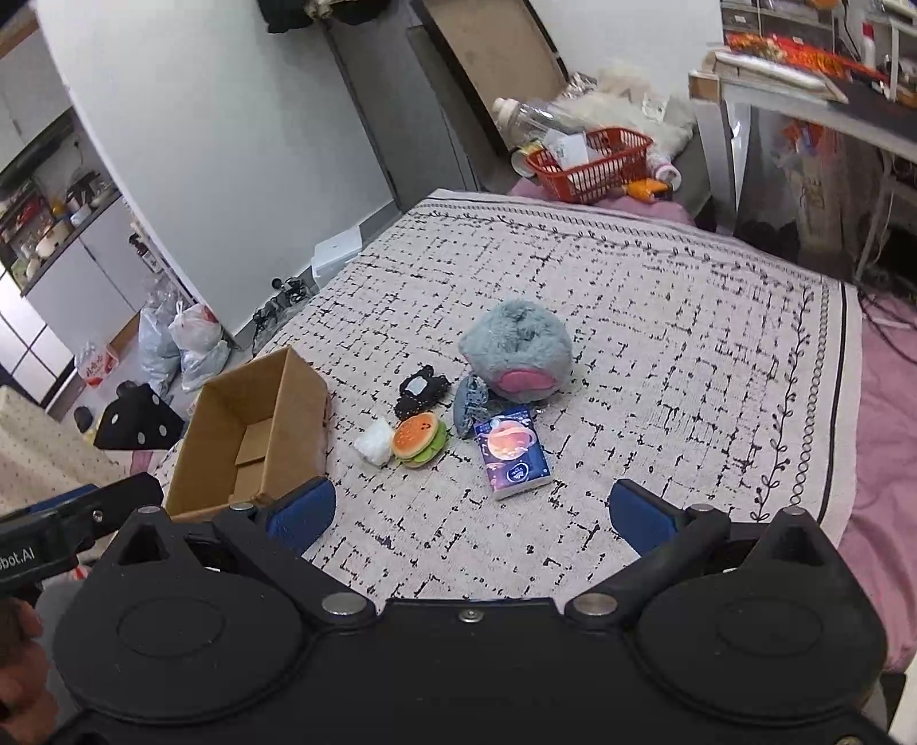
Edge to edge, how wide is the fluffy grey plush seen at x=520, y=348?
4 inches.
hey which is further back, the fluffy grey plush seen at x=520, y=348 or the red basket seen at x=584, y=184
The red basket.
